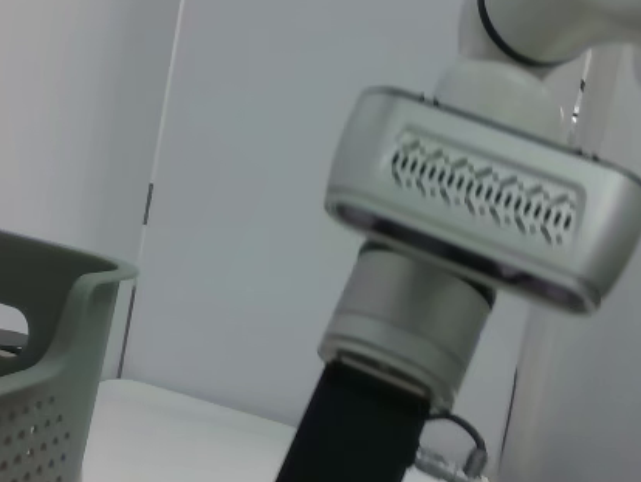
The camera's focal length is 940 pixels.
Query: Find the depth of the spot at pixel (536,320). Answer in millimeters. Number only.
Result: 913
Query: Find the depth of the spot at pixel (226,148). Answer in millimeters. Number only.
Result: 952
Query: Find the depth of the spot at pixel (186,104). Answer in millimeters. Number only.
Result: 959
